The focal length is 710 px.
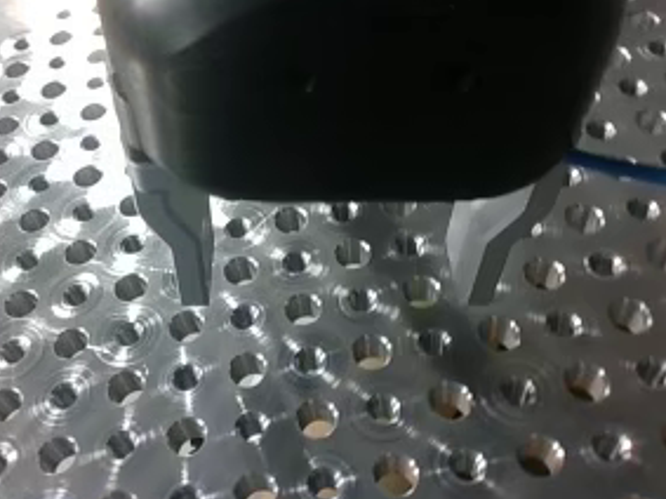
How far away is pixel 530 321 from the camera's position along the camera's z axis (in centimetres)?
16.4

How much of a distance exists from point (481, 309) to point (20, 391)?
10.9cm

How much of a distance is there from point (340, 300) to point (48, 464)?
0.075 metres

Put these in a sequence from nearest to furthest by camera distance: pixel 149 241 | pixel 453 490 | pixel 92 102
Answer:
1. pixel 453 490
2. pixel 149 241
3. pixel 92 102

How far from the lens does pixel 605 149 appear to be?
0.638ft

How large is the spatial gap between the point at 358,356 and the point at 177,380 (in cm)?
4.2

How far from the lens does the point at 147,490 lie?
14.5 cm

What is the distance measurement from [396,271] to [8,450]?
3.85 inches

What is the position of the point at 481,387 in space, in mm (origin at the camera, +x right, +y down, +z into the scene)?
(31, 29, 155)

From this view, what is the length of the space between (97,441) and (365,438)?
2.30 inches

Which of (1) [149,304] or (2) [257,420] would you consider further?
(1) [149,304]

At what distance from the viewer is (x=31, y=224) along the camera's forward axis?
194mm

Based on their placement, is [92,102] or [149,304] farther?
[92,102]

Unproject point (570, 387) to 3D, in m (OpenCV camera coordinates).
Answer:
(0.050, 0.029, 0.157)

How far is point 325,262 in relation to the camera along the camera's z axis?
0.178 m

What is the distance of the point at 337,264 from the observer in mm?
178

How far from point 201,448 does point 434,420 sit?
5.0cm

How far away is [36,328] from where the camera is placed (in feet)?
0.565

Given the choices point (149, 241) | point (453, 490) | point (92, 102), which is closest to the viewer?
point (453, 490)

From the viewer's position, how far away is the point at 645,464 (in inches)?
5.61

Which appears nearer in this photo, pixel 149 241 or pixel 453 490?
pixel 453 490

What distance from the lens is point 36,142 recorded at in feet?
0.705

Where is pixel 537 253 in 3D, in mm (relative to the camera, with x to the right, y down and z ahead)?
(49, 1, 175)
